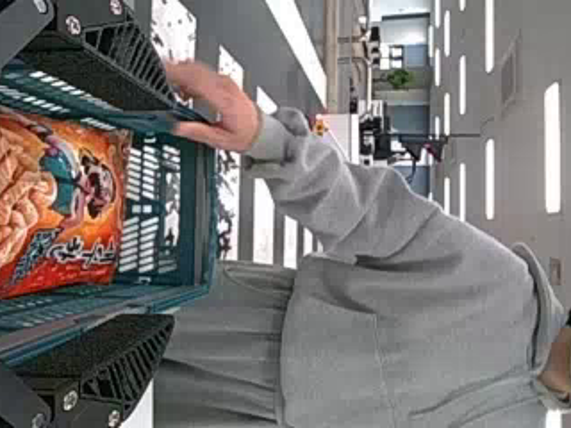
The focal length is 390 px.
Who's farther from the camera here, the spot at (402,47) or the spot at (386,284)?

The spot at (402,47).

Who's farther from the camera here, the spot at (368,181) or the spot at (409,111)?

The spot at (409,111).

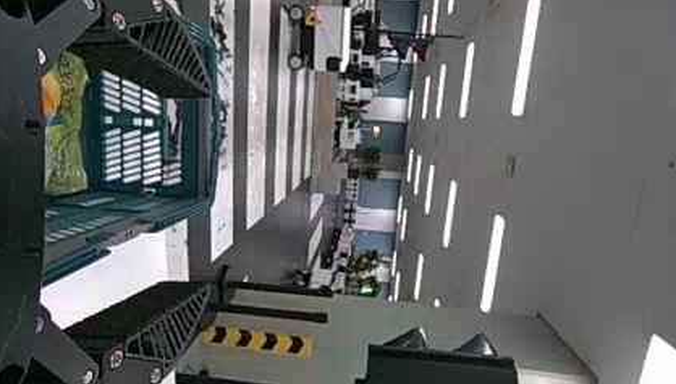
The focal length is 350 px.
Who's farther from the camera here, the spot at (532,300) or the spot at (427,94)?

The spot at (427,94).

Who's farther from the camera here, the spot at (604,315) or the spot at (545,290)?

The spot at (545,290).

